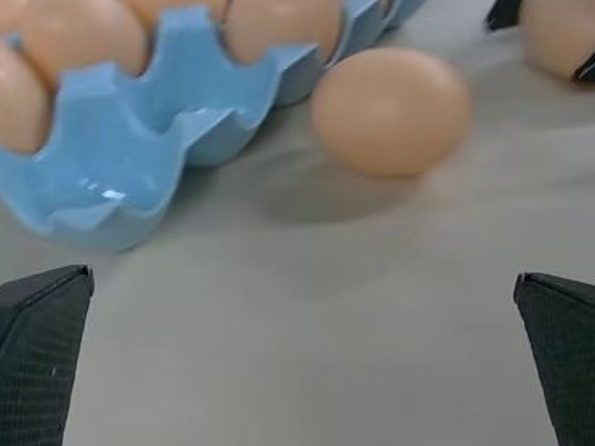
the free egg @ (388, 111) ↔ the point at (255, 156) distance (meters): 0.063
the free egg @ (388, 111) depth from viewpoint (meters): 0.189
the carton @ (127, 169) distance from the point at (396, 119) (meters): 0.082
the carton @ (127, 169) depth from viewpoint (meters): 0.191
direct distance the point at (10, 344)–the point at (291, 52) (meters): 0.160
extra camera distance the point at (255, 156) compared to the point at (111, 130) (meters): 0.045
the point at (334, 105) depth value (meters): 0.197
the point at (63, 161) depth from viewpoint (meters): 0.186
